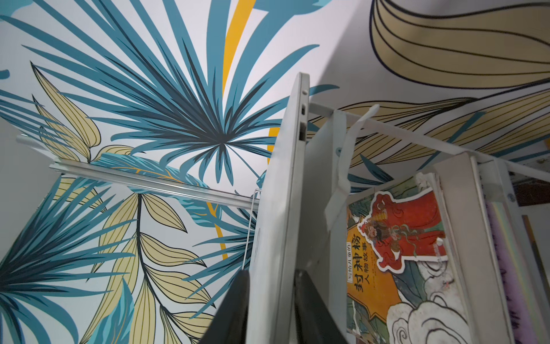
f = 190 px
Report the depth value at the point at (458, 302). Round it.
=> 6 in.
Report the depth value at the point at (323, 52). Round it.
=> 8 in.
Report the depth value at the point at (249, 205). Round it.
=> 26 in.
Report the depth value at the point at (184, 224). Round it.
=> 24 in.
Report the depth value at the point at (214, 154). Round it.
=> 17 in.
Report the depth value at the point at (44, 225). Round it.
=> 20 in.
